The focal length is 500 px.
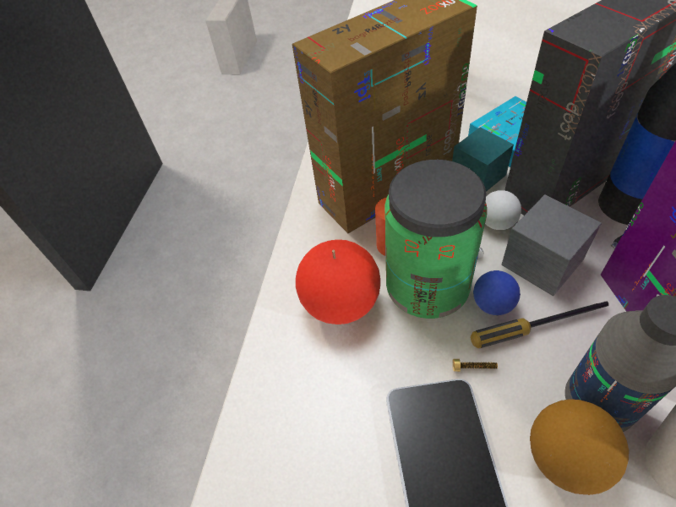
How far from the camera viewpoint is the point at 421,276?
16.96 inches

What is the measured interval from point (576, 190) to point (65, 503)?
4.044 ft

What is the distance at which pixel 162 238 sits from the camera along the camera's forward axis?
5.269 feet

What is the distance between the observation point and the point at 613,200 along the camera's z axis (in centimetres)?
53.1

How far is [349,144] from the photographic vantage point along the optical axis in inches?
18.57

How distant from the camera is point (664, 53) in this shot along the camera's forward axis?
0.45m

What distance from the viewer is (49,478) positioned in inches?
45.88

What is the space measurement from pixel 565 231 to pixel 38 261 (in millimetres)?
1625

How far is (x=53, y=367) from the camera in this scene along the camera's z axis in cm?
134.7

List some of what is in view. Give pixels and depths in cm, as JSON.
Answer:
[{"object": "ball", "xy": [579, 447], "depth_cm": 34.4}, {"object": "bolt", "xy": [471, 365], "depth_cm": 44.7}, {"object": "block", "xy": [549, 243], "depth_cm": 45.9}]

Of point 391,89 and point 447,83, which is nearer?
point 391,89

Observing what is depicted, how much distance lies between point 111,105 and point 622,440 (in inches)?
62.22

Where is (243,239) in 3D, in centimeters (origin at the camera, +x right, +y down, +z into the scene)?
(-29.8, -4.4, 157.4)

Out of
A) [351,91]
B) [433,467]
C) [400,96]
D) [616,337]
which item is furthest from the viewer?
[400,96]

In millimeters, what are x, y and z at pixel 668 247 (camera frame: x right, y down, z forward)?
(266, -5, 400)

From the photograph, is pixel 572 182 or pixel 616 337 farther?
pixel 572 182

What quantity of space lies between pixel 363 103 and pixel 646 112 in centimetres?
26.0

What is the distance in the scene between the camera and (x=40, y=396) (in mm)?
1297
